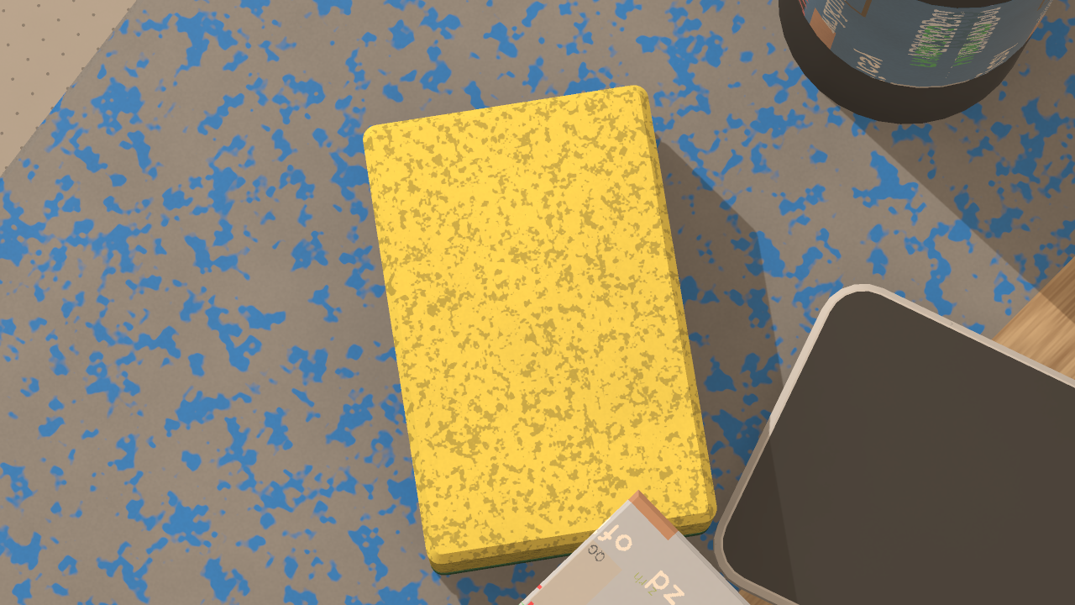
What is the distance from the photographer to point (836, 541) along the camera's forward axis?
0.828 meters

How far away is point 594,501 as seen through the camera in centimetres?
80.5

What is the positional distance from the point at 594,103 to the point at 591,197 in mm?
21

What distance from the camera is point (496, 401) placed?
0.808 meters

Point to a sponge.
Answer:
(537, 325)

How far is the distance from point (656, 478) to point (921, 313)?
0.079m

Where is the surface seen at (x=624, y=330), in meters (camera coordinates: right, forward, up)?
(0.019, 0.811, -0.006)

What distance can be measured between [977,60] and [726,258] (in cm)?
8.7

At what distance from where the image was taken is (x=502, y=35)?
855 millimetres

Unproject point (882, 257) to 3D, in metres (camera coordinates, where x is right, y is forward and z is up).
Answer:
(0.081, 0.847, 0.010)

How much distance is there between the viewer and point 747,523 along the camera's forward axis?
2.719ft

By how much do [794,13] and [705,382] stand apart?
88 mm

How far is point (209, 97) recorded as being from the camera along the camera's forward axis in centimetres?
85.3

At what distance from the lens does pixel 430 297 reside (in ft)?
2.663

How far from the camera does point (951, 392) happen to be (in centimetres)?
83.4
